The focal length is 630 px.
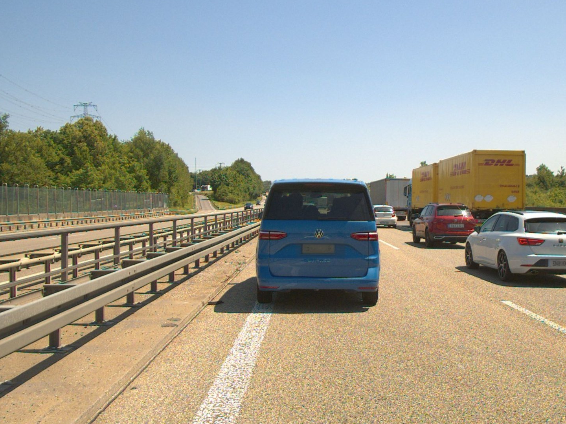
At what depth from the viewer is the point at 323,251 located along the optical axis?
9.17 meters

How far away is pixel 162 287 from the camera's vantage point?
10.9m

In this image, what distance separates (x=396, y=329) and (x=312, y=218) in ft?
7.01

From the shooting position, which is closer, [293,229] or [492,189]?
[293,229]

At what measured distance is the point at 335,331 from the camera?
300 inches

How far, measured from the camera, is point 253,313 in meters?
8.97

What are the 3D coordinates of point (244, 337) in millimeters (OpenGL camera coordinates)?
(-433, -1362, -7292)

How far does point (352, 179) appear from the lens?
31.1 feet

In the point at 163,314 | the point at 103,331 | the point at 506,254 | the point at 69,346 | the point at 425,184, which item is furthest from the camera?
the point at 425,184

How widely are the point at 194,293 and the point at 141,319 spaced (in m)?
2.41

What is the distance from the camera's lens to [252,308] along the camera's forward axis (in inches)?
367

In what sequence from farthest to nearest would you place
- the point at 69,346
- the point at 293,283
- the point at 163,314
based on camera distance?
the point at 293,283 → the point at 163,314 → the point at 69,346

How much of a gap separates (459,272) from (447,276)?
1.03m

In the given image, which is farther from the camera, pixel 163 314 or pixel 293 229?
pixel 293 229

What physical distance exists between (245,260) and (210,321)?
8042 millimetres

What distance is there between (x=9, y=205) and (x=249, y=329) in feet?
164

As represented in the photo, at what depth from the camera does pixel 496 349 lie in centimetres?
672

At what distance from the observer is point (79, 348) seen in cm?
642

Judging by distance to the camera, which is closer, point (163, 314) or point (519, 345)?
point (519, 345)

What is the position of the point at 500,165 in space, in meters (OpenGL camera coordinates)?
(10.29, 2.10, -29.35)

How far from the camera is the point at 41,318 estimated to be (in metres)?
5.10

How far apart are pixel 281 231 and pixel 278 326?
1.58 metres

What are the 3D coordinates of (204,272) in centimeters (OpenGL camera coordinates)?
(-163, -121, -1343)
